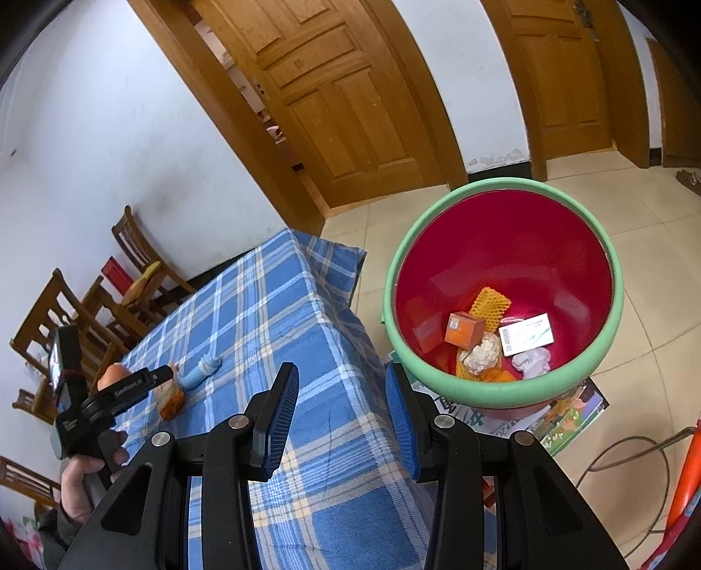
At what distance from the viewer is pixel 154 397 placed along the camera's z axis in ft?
1.00

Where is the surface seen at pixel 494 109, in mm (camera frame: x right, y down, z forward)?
(648, -821, 816)

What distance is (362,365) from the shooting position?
0.755 feet

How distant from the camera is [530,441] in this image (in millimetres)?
60

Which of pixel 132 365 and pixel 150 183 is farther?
pixel 150 183

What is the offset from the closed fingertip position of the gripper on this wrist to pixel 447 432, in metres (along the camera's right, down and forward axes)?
(0.030, 0.003, -0.059)

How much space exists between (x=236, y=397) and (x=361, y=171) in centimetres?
151.1

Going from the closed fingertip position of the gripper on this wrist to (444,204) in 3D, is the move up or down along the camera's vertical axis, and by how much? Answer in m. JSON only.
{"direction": "up", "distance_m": 0.149}

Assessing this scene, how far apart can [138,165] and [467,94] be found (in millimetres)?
1820

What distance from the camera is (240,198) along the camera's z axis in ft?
4.44

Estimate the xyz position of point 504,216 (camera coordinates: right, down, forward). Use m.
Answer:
(0.198, -0.103, 0.279)

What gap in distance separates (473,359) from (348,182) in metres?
1.44

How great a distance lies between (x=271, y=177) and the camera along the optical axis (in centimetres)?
125.3

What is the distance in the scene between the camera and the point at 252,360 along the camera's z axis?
257 mm

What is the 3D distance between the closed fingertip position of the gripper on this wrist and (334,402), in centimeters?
6.9

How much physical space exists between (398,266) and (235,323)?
0.21 metres

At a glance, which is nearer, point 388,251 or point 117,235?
point 388,251

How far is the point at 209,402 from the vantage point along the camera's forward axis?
0.24 metres

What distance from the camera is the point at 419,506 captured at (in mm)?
116

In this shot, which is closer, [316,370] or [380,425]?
[380,425]

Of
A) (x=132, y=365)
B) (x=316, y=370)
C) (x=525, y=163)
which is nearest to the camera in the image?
(x=316, y=370)

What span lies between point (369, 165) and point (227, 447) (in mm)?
1593

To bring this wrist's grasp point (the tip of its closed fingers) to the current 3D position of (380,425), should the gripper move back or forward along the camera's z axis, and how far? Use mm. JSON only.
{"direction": "forward", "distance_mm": 35}

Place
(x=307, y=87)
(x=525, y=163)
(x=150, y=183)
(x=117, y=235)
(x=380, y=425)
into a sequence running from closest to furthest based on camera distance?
(x=380, y=425)
(x=525, y=163)
(x=307, y=87)
(x=150, y=183)
(x=117, y=235)

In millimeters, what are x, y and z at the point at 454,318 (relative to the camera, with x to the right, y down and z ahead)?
(161, 27, 373)

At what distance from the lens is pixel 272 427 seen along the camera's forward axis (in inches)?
3.01

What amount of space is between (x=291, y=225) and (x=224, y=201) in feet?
1.40
